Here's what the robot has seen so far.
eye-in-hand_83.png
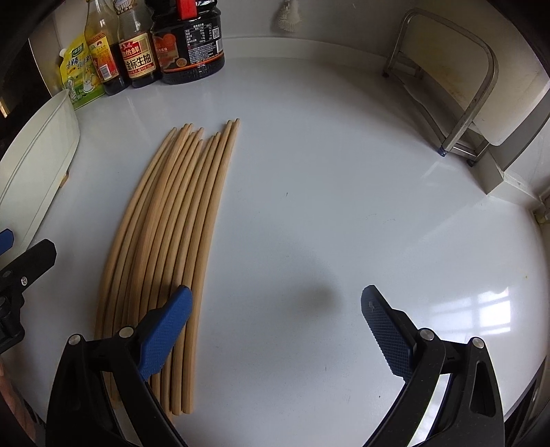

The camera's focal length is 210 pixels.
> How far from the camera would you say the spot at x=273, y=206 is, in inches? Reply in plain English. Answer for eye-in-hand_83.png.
Close to 5.9 in.
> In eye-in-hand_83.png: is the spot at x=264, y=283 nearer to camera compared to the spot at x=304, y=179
Yep.
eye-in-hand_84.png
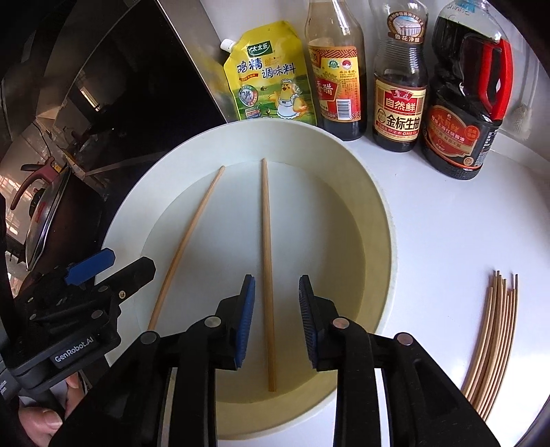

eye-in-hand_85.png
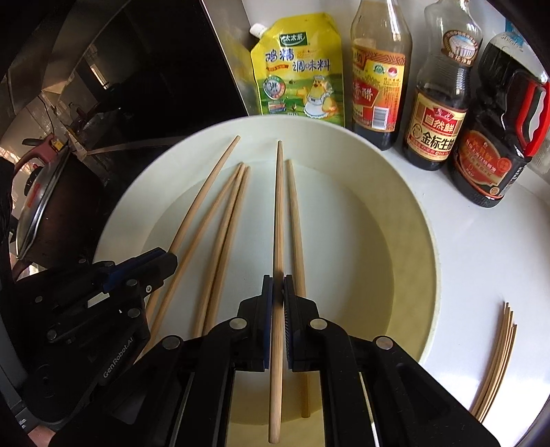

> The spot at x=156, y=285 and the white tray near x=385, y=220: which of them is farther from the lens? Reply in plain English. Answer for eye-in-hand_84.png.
The spot at x=156, y=285 is farther.
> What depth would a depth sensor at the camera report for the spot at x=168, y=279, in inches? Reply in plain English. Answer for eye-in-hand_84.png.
Depth: 8.1 in.
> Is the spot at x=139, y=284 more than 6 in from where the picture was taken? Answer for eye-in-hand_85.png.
Nope.
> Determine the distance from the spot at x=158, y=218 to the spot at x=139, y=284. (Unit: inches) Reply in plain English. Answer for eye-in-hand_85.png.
Approximately 5.8 in.
